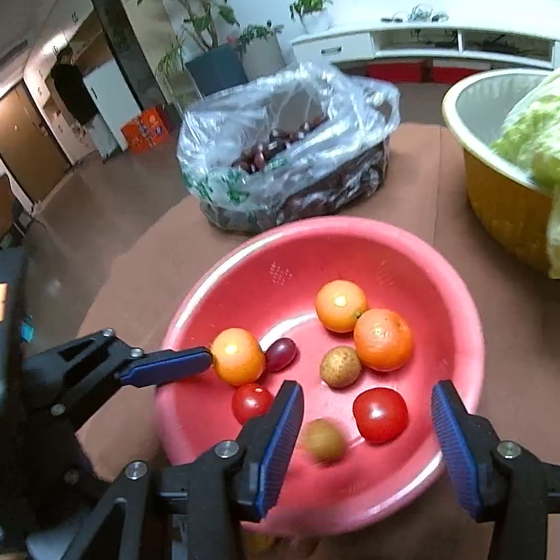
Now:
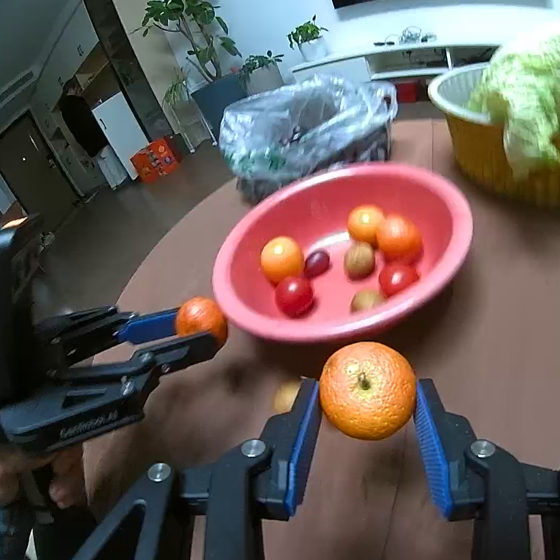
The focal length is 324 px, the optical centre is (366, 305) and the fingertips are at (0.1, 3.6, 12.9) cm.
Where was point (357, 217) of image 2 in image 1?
[330, 300]
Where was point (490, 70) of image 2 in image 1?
[543, 111]
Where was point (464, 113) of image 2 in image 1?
[491, 157]
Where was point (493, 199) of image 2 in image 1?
[511, 264]
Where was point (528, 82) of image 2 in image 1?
out of view
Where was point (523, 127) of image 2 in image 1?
out of view
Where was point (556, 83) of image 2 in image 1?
out of view
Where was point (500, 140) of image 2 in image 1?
[541, 215]
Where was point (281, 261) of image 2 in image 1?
[234, 366]
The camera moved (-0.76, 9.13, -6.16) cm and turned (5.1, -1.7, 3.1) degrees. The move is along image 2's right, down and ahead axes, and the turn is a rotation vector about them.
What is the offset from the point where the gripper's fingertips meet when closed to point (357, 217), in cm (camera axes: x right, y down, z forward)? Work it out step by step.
In image 1: (330, 300)
Lens distortion: small
With the camera's turn undone = (330, 300) rotated by (-5.1, 1.7, -3.1) degrees = (340, 331)
Shift in y = 331 - 217 = 114 px
Pixels from centre = 331 - 305 = 26 px
Depth = (focal length * move down - pixels from centre * move ahead) / shift = (324 * 9.13 - 26 * (-6.16)) / 114 = (2958.12 - (-160.16)) / 114 = 3118.28 / 114 = 27.4 cm
Right of the camera ≈ -0.8 cm
Down from the camera ≈ -7.6 cm
Offset = (right, down, depth) - fingertips = (-0.8, -7.6, 27.4) - (0.1, 3.6, 12.9) = (-0.9, -11.2, 14.5) cm
Between the fingers? no
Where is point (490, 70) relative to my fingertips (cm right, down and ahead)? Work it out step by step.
In image 1: (543, 111)
Lens distortion: too large to triangulate
Estimated depth ≈ 19.8 cm
Right of the camera ≈ 10.1 cm
Down from the camera ≈ -19.1 cm
Offset = (right, down, depth) - fingertips = (10.1, -19.1, 19.8) - (0.1, 3.6, 12.9) = (10.0, -22.7, 6.9) cm
Between the fingers? no
